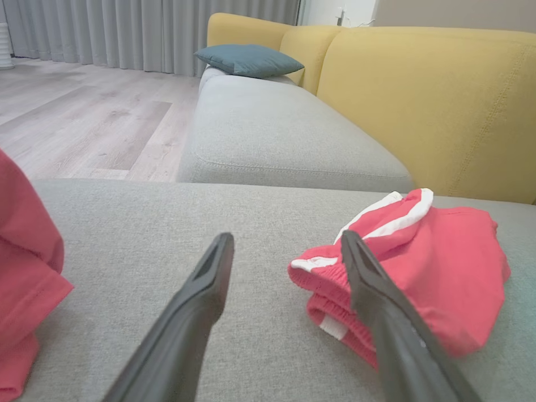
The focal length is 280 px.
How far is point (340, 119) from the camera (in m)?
0.95
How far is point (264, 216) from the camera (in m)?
0.33
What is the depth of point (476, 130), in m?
0.59
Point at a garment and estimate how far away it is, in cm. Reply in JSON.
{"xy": [442, 279], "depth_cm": 24.4}
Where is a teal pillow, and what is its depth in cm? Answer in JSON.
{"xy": [249, 60], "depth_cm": 147.4}
